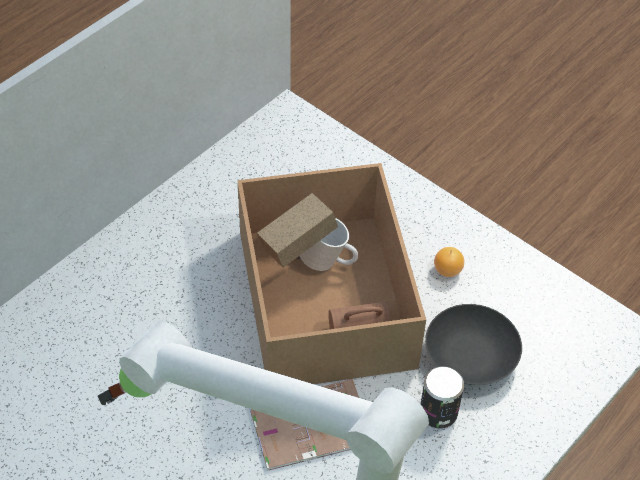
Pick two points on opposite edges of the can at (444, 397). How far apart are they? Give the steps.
Physical span ≈ 7.0 cm
Opposite edges: (422, 394), (460, 400)
Apparent span = √((460 − 422)² + (400 − 394)²) = 38 px
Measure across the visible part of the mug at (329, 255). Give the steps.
Physical span ≈ 9.5 cm
Opposite edges: (317, 269), (348, 236)
Apparent span = √((348 − 317)² + (269 − 236)²) = 45 px
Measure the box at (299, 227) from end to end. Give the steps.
Physical span ≈ 14.6 cm
Opposite edges: (268, 251), (327, 208)
Apparent span = √((327 − 268)² + (251 − 208)²) = 73 px
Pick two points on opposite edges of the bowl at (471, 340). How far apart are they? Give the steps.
Physical span ≈ 18.5 cm
Opposite edges: (434, 318), (514, 367)
Apparent span = √((514 − 434)² + (367 − 318)²) = 94 px
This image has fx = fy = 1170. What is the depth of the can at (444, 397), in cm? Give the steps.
Depth = focal length × physical span / apparent span = 1170 × 7.0 / 38 = 215.5 cm
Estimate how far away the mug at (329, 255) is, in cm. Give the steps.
Depth = focal length × physical span / apparent span = 1170 × 9.5 / 45 = 247.0 cm
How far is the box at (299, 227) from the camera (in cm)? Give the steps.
Depth = focal length × physical span / apparent span = 1170 × 14.6 / 73 = 234.0 cm
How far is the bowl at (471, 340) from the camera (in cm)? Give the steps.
Depth = focal length × physical span / apparent span = 1170 × 18.5 / 94 = 230.3 cm
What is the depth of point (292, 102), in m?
2.77
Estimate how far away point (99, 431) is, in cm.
221.3
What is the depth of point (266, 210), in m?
2.47
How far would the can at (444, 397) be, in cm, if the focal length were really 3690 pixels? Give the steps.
Depth = focal length × physical span / apparent span = 3690 × 7.0 / 38 = 679.7 cm
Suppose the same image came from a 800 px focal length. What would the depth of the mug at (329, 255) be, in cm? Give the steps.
Depth = focal length × physical span / apparent span = 800 × 9.5 / 45 = 168.9 cm
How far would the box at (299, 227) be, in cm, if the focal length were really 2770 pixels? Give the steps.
Depth = focal length × physical span / apparent span = 2770 × 14.6 / 73 = 554.0 cm
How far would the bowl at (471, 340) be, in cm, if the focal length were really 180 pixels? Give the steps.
Depth = focal length × physical span / apparent span = 180 × 18.5 / 94 = 35.4 cm
